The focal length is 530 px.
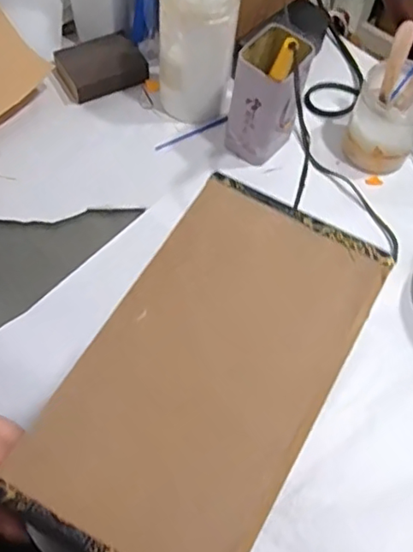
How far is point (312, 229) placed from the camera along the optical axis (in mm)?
291

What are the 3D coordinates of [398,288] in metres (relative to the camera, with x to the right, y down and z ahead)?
(0.204, 0.016, 0.578)

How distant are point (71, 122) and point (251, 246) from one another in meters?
0.474

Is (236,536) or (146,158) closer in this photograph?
(236,536)

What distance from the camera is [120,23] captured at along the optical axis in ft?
2.391

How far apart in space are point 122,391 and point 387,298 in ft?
1.340

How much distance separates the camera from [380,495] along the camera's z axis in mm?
469

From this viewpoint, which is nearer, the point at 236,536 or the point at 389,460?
the point at 236,536

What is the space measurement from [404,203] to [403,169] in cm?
4.9

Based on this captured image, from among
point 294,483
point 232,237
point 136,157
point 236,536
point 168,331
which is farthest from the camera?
point 136,157

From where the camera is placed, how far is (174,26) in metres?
0.608

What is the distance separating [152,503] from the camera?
8.26 inches

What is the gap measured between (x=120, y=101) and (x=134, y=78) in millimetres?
37

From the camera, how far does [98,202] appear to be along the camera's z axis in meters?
0.614

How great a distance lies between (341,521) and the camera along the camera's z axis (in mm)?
452

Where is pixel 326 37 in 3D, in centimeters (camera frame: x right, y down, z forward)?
(15.5, -30.5, 76.9)

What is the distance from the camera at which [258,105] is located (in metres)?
0.608

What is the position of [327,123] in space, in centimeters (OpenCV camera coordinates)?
(15.0, -18.3, 71.0)

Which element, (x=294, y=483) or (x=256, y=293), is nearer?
(x=256, y=293)

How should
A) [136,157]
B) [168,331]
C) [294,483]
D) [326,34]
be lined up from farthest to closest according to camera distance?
[326,34] > [136,157] > [294,483] > [168,331]

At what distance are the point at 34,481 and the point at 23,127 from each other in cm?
55.8

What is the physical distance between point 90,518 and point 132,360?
73 mm

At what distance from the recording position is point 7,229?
1.931ft
